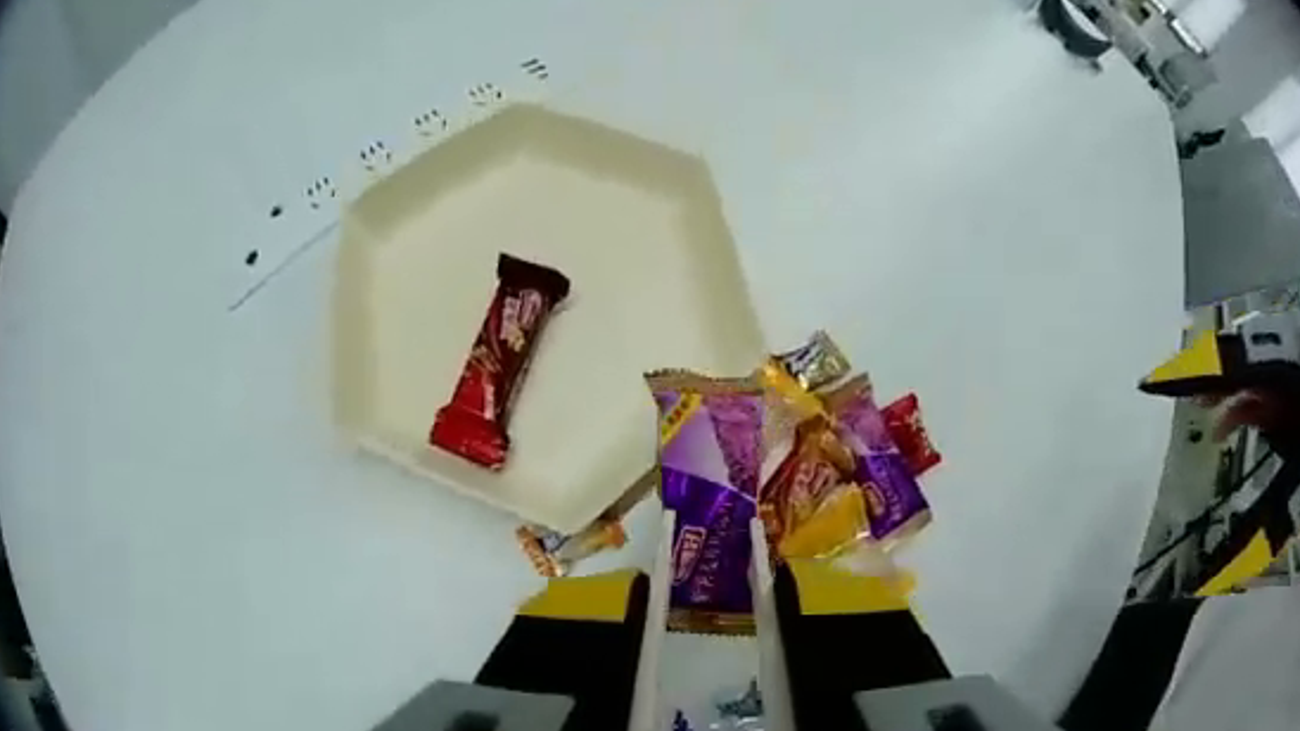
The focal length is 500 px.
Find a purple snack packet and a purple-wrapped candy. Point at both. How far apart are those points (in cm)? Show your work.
Purple snack packet: at (893, 492), depth ≈ 23.3 cm
Purple-wrapped candy: at (708, 414), depth ≈ 15.2 cm
Difference in the image plane ≈ 10.7 cm
Depth difference = 23.3 - 15.2 = 8.1 cm
Straight-line distance = sqrt(difference in the image plane^2 + depth difference^2) = sqrt(10.7^2 + 8.1^2) = 13.4 cm
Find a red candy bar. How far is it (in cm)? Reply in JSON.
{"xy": [470, 421], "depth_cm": 19.7}
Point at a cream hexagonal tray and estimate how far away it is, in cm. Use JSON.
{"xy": [591, 200], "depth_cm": 26.3}
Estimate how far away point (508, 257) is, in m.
0.222
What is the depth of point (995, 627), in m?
0.231
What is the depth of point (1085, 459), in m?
0.293
